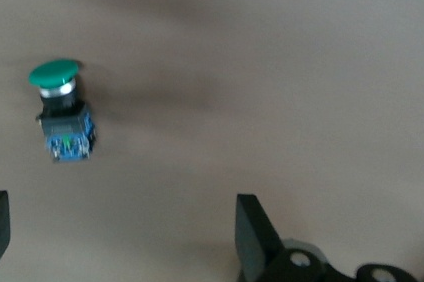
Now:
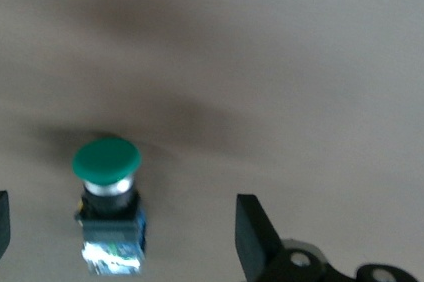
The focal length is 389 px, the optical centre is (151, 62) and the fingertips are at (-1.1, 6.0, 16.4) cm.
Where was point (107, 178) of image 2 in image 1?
[53, 83]
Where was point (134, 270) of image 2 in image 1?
[85, 156]
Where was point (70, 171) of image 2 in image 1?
[27, 82]
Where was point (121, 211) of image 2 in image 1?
[68, 109]
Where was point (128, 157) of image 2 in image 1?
[69, 68]
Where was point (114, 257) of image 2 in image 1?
[68, 146]
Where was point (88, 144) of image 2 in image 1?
[46, 63]
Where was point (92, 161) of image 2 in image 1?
[43, 72]
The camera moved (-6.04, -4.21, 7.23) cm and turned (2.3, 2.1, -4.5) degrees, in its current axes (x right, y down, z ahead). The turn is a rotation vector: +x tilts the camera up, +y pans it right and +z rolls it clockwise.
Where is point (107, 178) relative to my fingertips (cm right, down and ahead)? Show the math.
In image 1: (53, 83)
Lens distortion: small
With the camera's turn undone = (53, 83) rotated by (-2.3, -2.1, 4.5) degrees = (35, 91)
Shift in y = 91 - 178 = -87 px
Pixels from centre = 91 - 62 = 29 px
Depth = (focal length * move down - pixels from centre * move ahead) / shift = (389 * (-4.21) - 29 * 7.23) / (-87) = (-1637.69 - 209.67) / (-87) = -1847.36 / (-87) = 21.2 cm
Right of the camera = (x - centre x) * depth / focal length = (107 - 151) * 21.2 / 389 = -2.4 cm
Down from the camera = (y - centre y) * depth / focal length = (178 - 62) * 21.2 / 389 = 6.3 cm
Offset = (right, down, depth) - fingertips = (-2.4, 6.3, 21.2) - (-1.1, 6.0, 16.4) = (-1.3, 0.3, 4.8) cm
Between the fingers? no
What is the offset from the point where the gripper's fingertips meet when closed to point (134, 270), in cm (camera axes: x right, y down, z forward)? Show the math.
In image 1: (85, 156)
Lens distortion: small
With the camera's turn undone = (85, 156) rotated by (-2.3, -2.1, 4.5) degrees = (62, 167)
Shift in y = 167 - 270 = -103 px
Pixels from centre = 167 - 62 = 105 px
Depth = (focal length * move down - pixels from centre * move ahead) / shift = (389 * (-4.21) - 105 * 7.23) / (-103) = (-1637.69 - 759.15) / (-103) = -2396.84 / (-103) = 23.3 cm
Right of the camera = (x - centre x) * depth / focal length = (134 - 151) * 23.3 / 389 = -1.0 cm
Down from the camera = (y - centre y) * depth / focal length = (270 - 62) * 23.3 / 389 = 12.5 cm
Offset = (right, down, depth) - fingertips = (-1.0, 12.5, 23.3) - (-1.1, 6.0, 16.4) = (0.1, 6.5, 6.9) cm
Between the fingers? no
